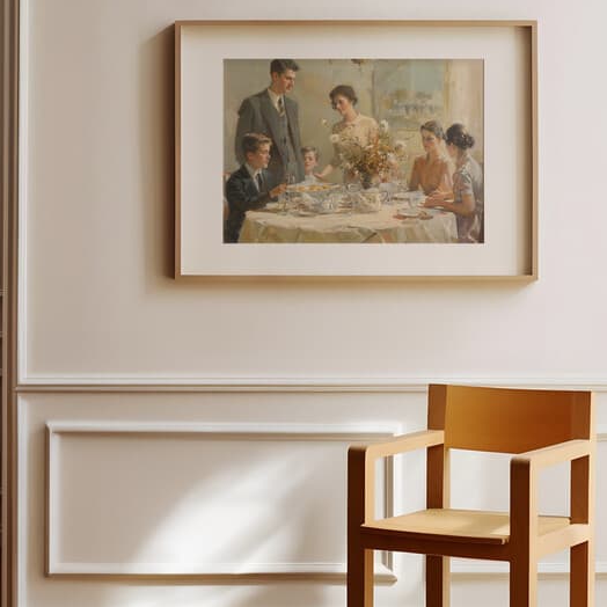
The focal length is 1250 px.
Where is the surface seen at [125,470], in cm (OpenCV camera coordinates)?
(-52, 49, 367)

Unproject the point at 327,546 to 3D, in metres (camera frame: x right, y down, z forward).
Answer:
(0.07, 0.71, 3.64)

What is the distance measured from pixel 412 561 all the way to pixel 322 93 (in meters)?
1.39

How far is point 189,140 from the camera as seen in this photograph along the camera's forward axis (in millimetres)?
3651

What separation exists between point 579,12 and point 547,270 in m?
0.76

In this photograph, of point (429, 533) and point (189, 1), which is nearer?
point (429, 533)

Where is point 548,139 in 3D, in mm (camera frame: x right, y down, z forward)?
(716, -479, 3637)

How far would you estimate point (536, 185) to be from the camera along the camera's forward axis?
11.8 feet

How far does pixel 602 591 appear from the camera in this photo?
3.62 meters

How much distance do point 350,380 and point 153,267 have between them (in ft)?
2.17

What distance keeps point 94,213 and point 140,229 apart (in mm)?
141

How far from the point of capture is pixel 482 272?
3625 mm

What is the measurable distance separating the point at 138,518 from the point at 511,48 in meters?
1.74

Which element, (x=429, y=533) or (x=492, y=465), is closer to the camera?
(x=429, y=533)

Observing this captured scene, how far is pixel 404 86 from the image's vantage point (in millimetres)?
3642

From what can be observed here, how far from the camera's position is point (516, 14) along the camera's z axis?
363 centimetres

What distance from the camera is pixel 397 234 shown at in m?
3.64

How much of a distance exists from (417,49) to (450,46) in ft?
0.31

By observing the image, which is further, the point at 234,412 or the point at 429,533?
the point at 234,412

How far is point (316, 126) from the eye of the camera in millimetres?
3656

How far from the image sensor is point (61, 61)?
3.67 m
